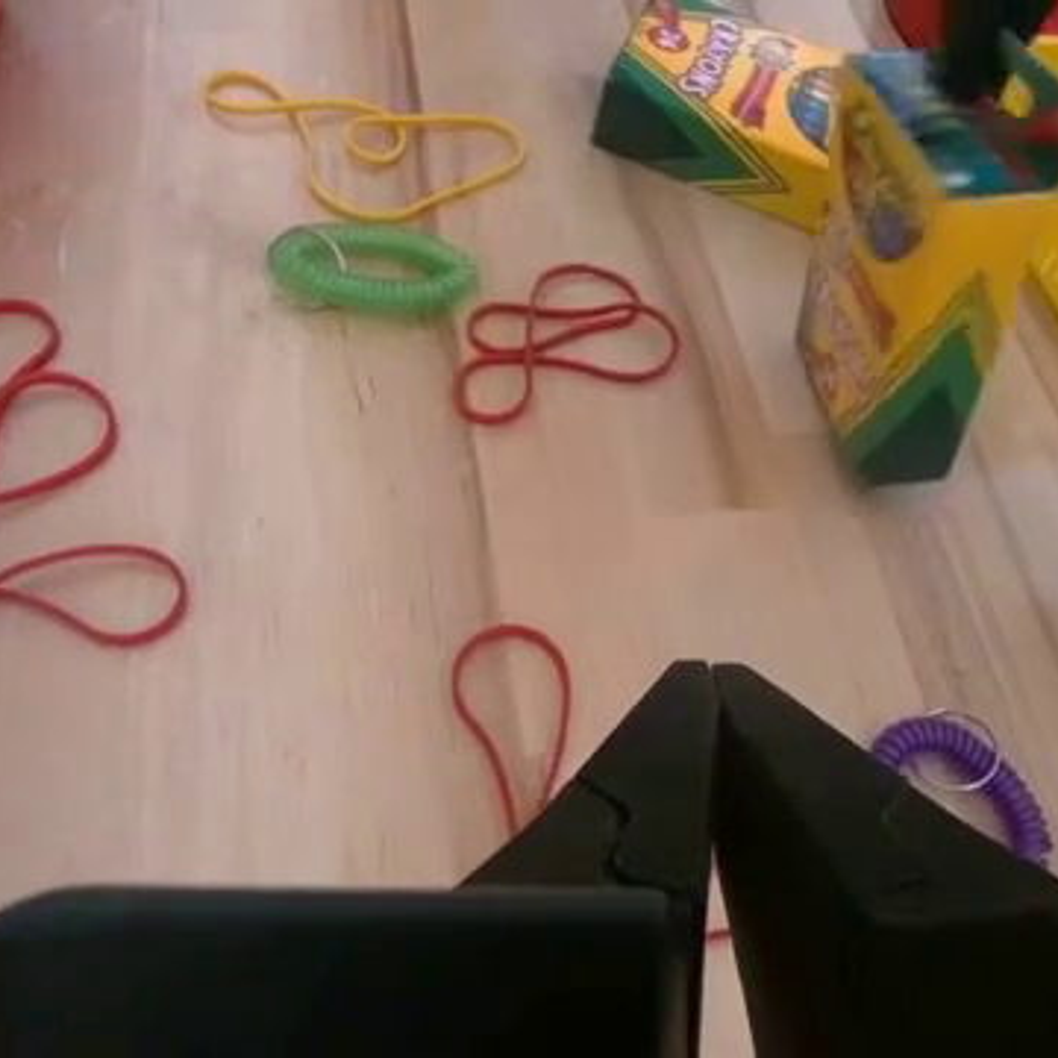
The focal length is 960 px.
If someone looks at this photo as it is, which side, right or left, should they search for the purple coil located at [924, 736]? right
Does the purple coil appear somewhere other than right of the photo's centre? no
